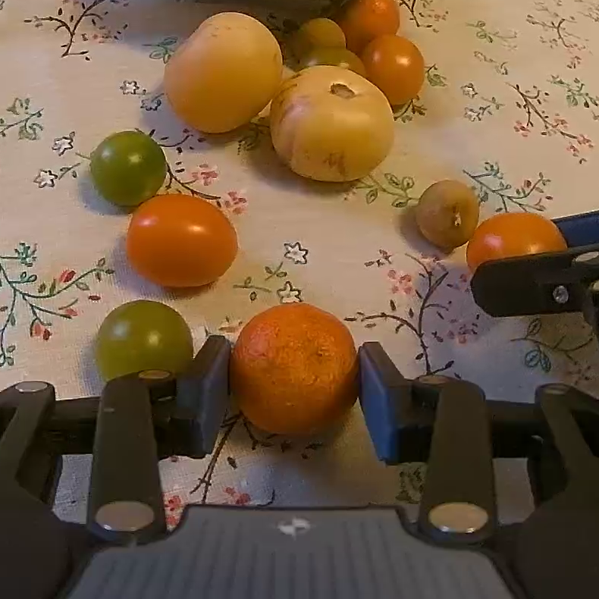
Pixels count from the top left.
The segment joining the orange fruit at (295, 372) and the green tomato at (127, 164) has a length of 3.9 inches.
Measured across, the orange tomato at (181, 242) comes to 1.4 inches.
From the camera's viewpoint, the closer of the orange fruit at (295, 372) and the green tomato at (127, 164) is the orange fruit.
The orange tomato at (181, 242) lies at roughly 6.9 inches from the camera.
